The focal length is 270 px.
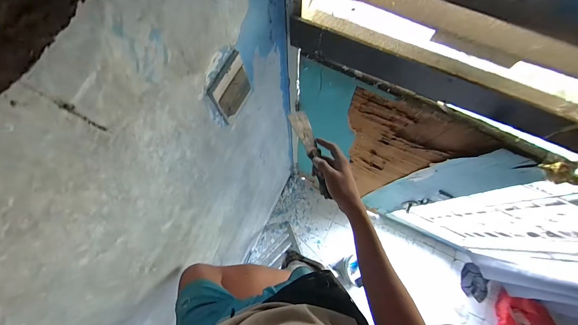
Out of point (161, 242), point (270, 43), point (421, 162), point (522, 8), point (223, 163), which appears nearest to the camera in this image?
point (522, 8)

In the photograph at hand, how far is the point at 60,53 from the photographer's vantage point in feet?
0.99

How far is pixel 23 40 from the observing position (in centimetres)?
15.5

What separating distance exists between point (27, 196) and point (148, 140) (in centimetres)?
20.1

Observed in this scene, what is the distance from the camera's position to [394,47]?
2.466 ft

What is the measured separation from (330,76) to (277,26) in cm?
26.1

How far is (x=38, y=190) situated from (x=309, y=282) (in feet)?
1.57

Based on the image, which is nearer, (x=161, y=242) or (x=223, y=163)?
(x=161, y=242)

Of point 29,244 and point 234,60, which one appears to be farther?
point 234,60

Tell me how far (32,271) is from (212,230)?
31.57 inches

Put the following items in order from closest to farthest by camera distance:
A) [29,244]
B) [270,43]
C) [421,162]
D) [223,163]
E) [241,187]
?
[29,244] → [270,43] → [223,163] → [421,162] → [241,187]

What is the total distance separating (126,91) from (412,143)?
3.364ft

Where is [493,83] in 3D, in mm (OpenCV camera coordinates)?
(598, -232, 795)

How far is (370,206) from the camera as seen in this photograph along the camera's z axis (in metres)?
2.43

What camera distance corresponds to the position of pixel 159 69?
46.0 cm

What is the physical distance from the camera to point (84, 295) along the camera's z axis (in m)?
0.53

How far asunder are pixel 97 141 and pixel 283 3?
0.60 metres

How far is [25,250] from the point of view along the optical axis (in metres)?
0.37

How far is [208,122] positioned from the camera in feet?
2.34

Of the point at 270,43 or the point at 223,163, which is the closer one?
the point at 270,43

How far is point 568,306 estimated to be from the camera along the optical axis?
192.3 centimetres

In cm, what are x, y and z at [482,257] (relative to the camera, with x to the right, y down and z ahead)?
(161.3, 79.4, 226.6)

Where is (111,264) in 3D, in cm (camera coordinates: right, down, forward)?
(-37.5, 21.6, 57.5)
